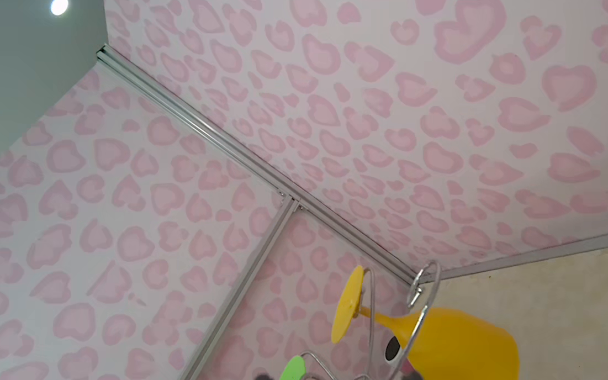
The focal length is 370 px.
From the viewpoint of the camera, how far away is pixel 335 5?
20.58 inches

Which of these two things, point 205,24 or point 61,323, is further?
point 61,323

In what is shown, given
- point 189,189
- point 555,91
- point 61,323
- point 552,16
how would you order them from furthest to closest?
point 189,189
point 61,323
point 555,91
point 552,16

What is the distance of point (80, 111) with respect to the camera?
879 millimetres

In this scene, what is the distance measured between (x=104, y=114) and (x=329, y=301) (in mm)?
680

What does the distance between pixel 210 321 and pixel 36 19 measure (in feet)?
7.19

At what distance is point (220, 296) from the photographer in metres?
0.86

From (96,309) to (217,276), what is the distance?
23.8 cm

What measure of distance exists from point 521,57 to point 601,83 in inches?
3.61

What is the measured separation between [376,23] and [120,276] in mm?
689

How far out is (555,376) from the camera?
491 mm

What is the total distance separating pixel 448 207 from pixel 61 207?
796mm

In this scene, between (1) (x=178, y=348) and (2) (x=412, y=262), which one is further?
(2) (x=412, y=262)

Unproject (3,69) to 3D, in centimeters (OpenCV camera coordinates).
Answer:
(-167.5, -63.8, 221.4)

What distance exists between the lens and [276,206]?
0.96 meters

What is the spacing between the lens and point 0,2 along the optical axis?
194.8 cm

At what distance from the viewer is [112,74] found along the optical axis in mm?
921

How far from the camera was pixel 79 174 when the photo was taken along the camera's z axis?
84.3 cm

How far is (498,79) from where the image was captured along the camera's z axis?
18.39 inches

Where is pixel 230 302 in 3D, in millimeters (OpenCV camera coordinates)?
(-158, 233, 837)

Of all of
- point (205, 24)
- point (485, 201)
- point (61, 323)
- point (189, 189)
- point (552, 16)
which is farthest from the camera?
point (189, 189)

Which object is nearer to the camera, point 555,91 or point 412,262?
point 555,91

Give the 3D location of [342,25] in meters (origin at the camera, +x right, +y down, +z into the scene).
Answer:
(0.059, -0.227, 0.540)
